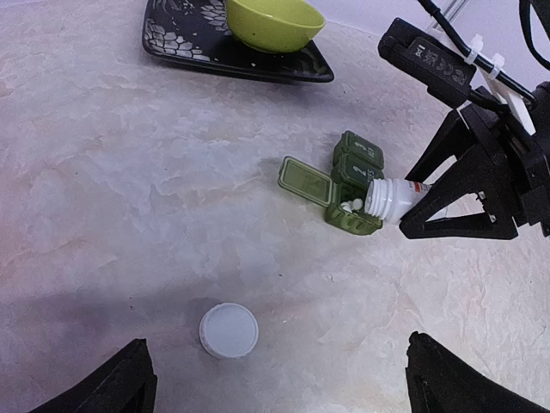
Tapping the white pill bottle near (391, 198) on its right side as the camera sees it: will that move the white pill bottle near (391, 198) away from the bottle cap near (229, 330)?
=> No
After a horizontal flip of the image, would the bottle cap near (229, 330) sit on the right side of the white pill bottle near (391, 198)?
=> Yes
